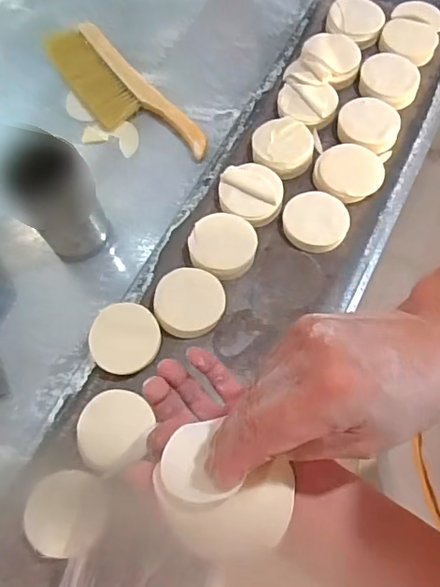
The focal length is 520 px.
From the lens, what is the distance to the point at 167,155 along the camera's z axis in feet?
2.653

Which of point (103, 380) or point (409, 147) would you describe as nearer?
point (103, 380)

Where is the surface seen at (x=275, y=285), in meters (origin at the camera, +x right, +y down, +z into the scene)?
(0.075, -0.011, 0.703)

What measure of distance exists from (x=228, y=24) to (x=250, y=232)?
433 millimetres

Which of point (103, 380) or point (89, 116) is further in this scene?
point (89, 116)

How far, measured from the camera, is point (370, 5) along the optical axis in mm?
869

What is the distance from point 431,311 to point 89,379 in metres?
0.471

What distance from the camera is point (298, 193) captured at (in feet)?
2.436

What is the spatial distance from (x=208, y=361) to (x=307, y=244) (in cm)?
35.8

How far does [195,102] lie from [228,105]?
5.3cm

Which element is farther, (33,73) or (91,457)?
(33,73)

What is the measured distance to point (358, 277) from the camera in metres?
0.709

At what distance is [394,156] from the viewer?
766 millimetres

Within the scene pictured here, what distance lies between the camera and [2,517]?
0.620 m

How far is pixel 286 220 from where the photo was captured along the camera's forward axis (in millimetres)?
720

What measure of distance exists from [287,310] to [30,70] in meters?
0.576

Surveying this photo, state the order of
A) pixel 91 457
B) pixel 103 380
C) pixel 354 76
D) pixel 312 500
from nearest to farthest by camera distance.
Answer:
pixel 312 500, pixel 91 457, pixel 103 380, pixel 354 76

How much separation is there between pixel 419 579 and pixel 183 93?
75.3 centimetres

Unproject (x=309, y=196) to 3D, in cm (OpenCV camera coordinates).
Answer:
(12.8, -13.7, 73.2)

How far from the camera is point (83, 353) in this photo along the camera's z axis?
2.265 ft

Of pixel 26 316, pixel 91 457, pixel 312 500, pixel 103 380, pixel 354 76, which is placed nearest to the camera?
pixel 312 500

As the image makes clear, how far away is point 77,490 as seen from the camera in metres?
0.601

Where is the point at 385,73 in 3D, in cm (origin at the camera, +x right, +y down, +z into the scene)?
(26.5, -35.2, 81.8)
